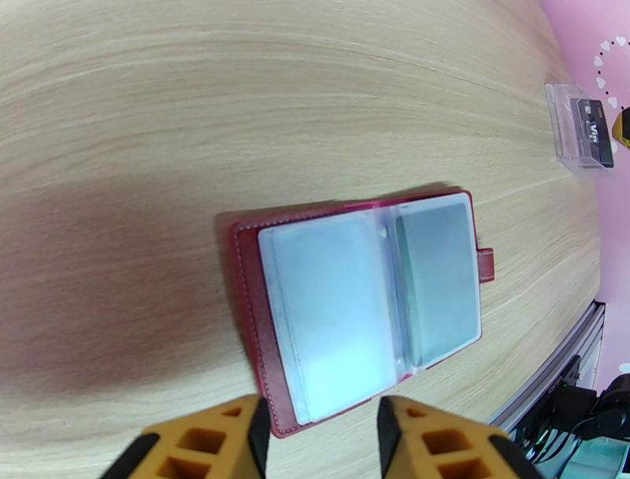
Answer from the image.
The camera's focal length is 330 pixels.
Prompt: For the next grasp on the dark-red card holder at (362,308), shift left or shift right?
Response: I'd say right.

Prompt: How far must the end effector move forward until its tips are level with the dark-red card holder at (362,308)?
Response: Still 2.6 in.

